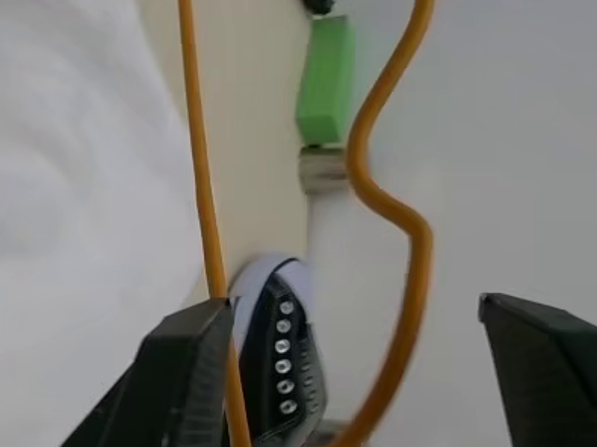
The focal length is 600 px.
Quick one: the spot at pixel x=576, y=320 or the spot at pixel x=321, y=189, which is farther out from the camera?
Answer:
My answer is the spot at pixel x=321, y=189.
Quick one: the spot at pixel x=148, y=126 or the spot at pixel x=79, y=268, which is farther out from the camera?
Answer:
My answer is the spot at pixel x=148, y=126.
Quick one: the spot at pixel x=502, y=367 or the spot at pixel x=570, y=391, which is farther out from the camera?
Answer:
My answer is the spot at pixel x=502, y=367.
